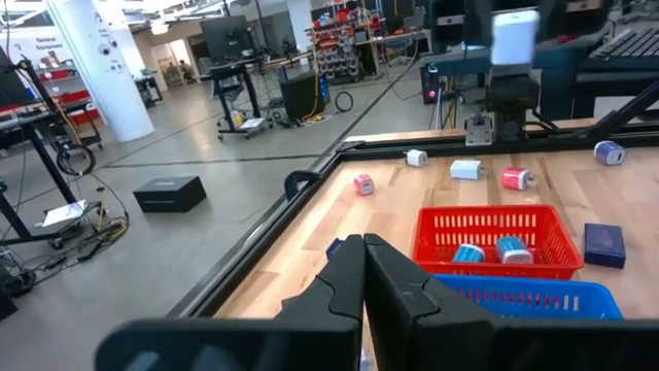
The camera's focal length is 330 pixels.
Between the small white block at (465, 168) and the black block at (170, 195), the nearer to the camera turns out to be the small white block.
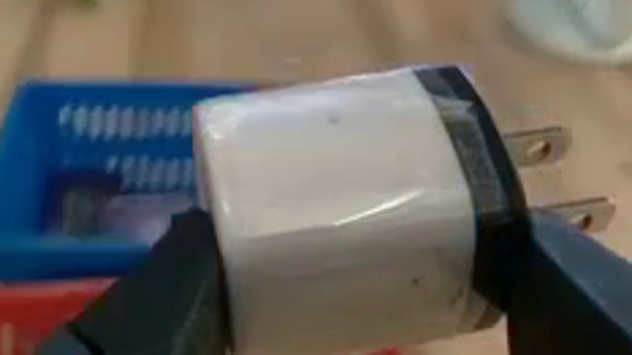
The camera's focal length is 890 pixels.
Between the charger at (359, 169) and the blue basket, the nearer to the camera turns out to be the charger.
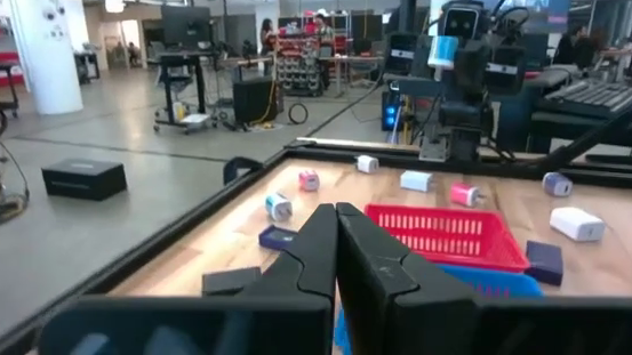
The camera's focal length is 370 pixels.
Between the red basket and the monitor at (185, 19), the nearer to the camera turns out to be the red basket.
